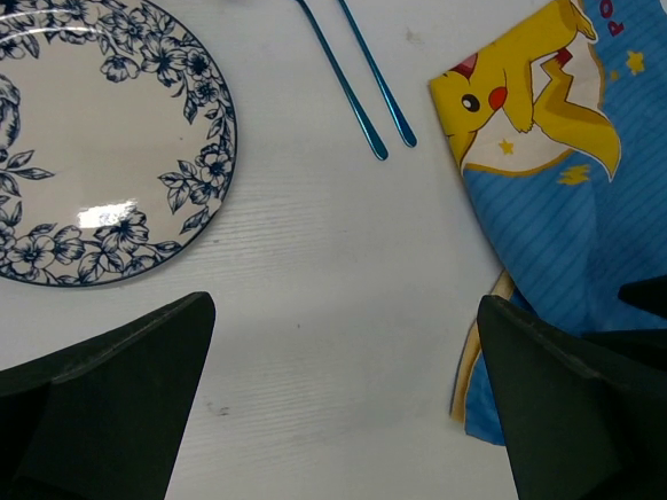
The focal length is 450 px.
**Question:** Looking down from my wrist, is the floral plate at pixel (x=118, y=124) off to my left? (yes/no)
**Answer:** yes

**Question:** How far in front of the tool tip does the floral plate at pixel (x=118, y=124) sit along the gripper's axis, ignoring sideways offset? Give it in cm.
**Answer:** Close to 20 cm.

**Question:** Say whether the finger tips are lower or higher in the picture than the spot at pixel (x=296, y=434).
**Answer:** The finger tips are higher in the picture.

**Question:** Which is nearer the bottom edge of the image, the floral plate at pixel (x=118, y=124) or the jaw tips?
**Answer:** The jaw tips are closer to the bottom edge than the floral plate at pixel (x=118, y=124).

